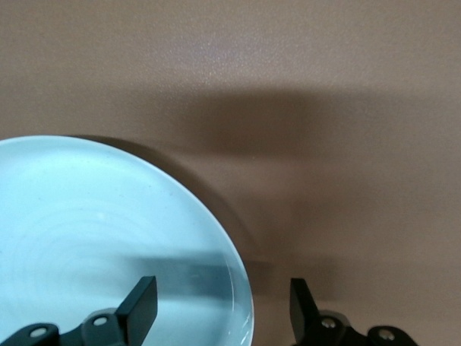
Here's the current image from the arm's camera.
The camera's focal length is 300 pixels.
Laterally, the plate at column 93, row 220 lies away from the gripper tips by 7.0cm left.
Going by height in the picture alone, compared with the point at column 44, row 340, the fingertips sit higher.
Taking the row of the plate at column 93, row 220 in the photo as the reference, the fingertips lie below it.
